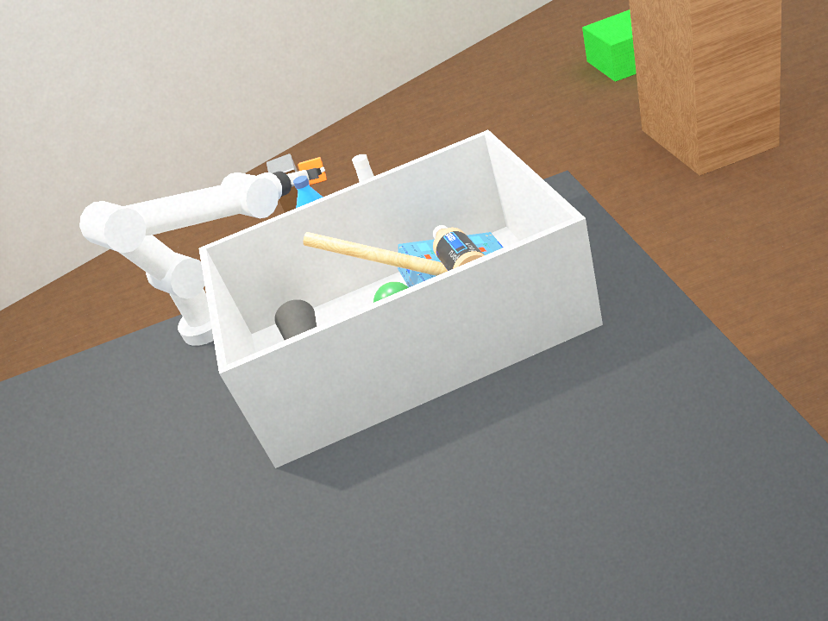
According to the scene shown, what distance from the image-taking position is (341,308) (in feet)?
5.108

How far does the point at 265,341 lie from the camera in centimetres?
154.2

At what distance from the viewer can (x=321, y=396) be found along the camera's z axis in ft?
3.985

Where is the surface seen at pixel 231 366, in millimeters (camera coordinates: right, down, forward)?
(-269, 83, 1139)

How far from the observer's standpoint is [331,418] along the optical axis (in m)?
1.246

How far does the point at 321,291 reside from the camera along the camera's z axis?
1570mm

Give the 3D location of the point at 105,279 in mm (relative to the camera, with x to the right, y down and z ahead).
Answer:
(-1585, -157, 3963)

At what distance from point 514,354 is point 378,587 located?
1.466ft

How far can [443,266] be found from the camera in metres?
1.344

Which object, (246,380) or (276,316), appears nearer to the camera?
(246,380)

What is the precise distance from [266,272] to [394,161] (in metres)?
2.695

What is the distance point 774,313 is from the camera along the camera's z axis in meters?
2.516

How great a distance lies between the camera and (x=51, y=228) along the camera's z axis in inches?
157.85

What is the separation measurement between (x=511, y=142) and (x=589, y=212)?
7.920 feet

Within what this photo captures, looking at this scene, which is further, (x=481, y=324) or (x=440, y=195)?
(x=440, y=195)

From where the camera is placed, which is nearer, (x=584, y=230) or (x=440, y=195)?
(x=584, y=230)

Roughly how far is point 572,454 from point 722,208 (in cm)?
221.8
